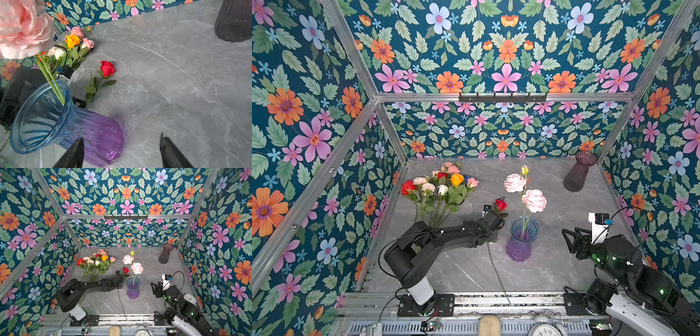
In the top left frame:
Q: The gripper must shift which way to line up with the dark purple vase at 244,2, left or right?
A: Right.
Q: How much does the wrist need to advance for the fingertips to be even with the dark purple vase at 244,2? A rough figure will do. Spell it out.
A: Two hundred fifty-eight millimetres.
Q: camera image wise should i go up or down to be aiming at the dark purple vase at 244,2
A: Up.
